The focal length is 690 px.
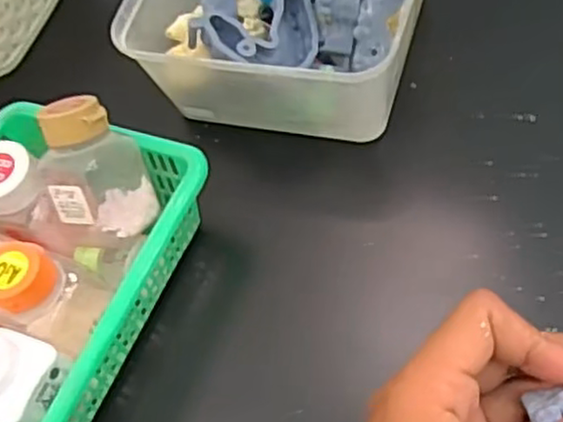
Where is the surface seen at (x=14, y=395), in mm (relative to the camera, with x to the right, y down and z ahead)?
(-117, 82, 317)

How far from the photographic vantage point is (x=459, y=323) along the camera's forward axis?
25.9cm

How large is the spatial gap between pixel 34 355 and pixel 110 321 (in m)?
0.04

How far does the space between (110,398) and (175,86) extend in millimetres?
183

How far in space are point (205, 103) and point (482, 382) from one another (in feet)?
0.80

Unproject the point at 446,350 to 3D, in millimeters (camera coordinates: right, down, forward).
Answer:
(63, 53, 255)

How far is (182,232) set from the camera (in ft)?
1.25

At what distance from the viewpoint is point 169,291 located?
0.39 meters

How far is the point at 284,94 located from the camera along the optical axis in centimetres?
38.5

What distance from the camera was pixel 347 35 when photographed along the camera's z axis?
0.39m

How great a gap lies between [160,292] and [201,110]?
12.3 cm

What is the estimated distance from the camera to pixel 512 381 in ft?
0.92

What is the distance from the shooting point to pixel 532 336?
25.8cm

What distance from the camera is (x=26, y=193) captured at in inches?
14.21

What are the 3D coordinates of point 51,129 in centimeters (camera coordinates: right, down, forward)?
(-10.9, -3.9, 34.7)

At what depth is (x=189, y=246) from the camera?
15.72 inches
